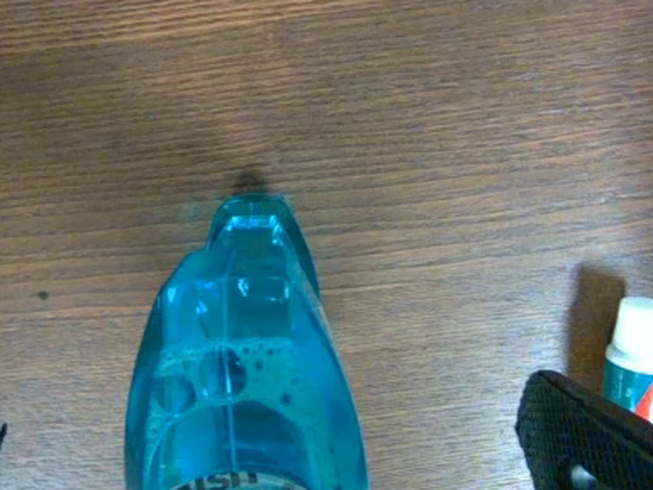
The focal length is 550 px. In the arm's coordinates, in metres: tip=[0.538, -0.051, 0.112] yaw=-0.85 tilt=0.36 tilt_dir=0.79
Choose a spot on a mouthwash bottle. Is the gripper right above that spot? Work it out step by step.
Mouthwash bottle: at (241, 445)
Spot straight below the gripper: (259, 404)
Error right in the picture ~ -0.002 m
Error up in the picture ~ 0.004 m
Picture right, in the arm's axes = (cos(yaw), sin(yaw)) = (cos(-0.85), sin(-0.85)) = (0.660, -0.751)
Picture up, in the arm's axes = (-sin(yaw), cos(yaw)) = (0.751, 0.660)
Move = error right * picture right + error up * picture up = -0.002 * (0.660, -0.751) + 0.004 * (0.751, 0.660) = (0.002, 0.004) m
Target = tip + move = (0.538, -0.051) + (0.002, 0.004) = (0.540, -0.047) m
Length of the move = sqrt(0.002**2 + 0.004**2) = 0.004 m
Lined up (within 0.02 m)? 0.004 < 0.02, so yes
